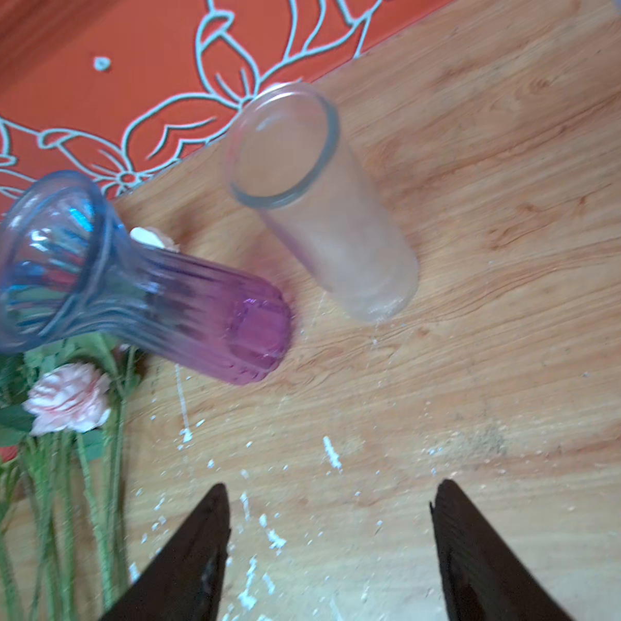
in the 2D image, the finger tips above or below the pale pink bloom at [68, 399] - below
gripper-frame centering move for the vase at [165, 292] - 120 millimeters to the left; 22 millimeters down
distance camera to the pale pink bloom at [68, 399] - 341 millimeters
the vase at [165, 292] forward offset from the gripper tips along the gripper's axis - 168 millimeters
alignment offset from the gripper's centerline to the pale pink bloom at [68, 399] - 257 millimeters to the left; 148 millimeters down
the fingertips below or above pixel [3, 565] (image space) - above
